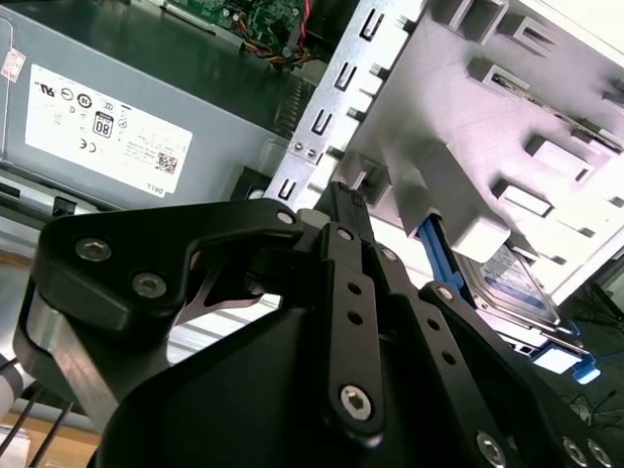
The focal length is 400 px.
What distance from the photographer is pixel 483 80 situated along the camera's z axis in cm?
30.1

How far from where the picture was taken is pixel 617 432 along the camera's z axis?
1.942m

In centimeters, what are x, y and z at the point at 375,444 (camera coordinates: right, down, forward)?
(1.0, 3.2, 6.1)

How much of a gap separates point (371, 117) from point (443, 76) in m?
0.066

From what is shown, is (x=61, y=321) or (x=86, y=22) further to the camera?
(x=86, y=22)

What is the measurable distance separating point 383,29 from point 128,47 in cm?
12.8

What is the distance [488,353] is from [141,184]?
18.4cm

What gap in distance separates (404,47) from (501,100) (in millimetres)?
94

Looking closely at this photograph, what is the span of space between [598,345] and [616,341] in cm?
6.7

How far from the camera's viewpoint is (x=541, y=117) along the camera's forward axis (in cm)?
33.9

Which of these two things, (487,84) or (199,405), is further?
(487,84)

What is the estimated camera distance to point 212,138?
198 millimetres

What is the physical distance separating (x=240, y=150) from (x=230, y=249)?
0.365 ft

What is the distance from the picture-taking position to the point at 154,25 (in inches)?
10.06

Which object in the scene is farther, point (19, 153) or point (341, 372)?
point (19, 153)

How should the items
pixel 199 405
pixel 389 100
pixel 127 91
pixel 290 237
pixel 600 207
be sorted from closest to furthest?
pixel 199 405 < pixel 290 237 < pixel 127 91 < pixel 389 100 < pixel 600 207

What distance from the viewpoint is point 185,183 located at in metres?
0.211

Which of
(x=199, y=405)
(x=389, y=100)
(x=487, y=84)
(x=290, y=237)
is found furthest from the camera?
(x=389, y=100)

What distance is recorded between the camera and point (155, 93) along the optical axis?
187mm

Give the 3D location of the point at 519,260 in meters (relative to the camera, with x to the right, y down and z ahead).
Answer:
(0.188, 0.024, 0.358)

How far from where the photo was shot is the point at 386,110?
0.340 m

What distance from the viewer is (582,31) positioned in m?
0.304

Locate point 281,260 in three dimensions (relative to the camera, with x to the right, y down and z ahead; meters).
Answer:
(-0.008, 0.007, 0.111)
